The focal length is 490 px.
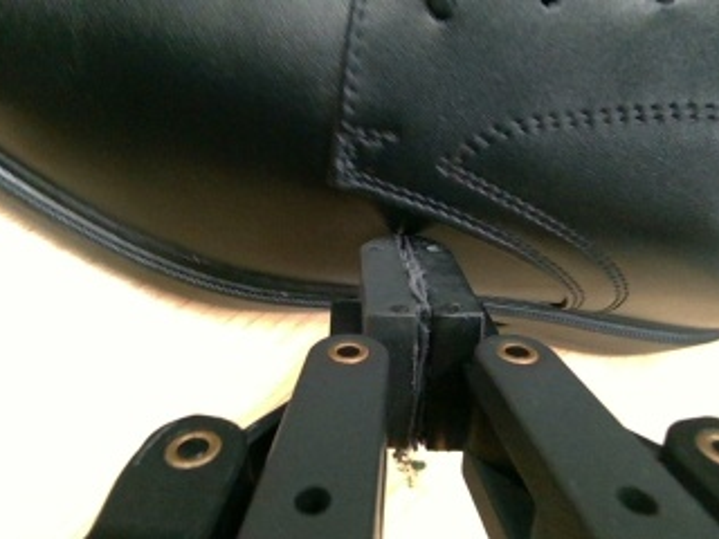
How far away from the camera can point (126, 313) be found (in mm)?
122

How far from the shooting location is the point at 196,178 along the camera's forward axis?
0.392ft

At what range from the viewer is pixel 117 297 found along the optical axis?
12.2cm

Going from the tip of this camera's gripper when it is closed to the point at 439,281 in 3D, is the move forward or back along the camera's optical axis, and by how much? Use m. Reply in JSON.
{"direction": "back", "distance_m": 0.020}

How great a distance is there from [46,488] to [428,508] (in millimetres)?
97

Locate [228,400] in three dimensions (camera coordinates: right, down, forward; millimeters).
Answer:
(-34, 34, 126)

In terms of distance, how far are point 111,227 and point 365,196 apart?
69mm

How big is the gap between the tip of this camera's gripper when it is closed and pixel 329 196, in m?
0.025

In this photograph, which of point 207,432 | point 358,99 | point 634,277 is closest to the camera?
point 207,432

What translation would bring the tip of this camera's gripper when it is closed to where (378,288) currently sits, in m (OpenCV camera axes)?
(-0.005, 0.001, -0.022)

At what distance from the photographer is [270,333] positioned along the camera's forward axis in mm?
135

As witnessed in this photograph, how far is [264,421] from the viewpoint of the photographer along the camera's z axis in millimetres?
72

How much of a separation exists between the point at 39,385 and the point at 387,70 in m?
0.106

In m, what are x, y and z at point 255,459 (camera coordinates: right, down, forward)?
(-0.014, 0.026, 0.066)

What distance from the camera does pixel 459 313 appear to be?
0.082 m

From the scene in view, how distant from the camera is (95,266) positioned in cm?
12.3

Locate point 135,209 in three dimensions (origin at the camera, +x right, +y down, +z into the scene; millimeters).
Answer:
(-58, -15, 124)

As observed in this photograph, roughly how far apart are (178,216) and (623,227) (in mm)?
115

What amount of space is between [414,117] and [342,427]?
76 millimetres

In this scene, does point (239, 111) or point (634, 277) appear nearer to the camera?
point (239, 111)

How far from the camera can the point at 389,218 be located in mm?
107

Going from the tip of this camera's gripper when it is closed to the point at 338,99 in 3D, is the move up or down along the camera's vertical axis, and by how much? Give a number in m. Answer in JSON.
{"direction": "up", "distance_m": 0.040}

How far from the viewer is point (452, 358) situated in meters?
0.084

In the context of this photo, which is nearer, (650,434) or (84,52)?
(84,52)

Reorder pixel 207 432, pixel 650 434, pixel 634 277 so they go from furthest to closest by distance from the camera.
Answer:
pixel 650 434, pixel 634 277, pixel 207 432

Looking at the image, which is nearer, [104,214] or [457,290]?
[457,290]
